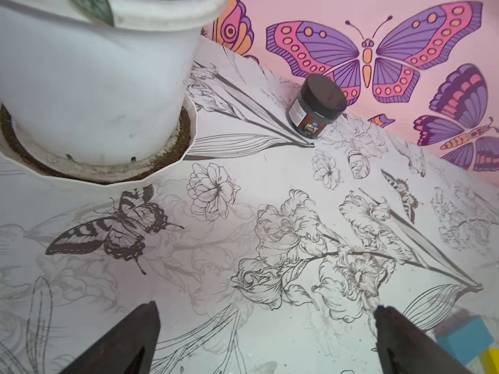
Q: If the black jar shifted slightly left in the frame, would the horizontal distance between the black jar and the yellow block seen at 492,357 shrink?
A: no
Q: Loading items starting from the right side of the image, is the black jar loaded after or before the yellow block seen at 492,357?
A: after
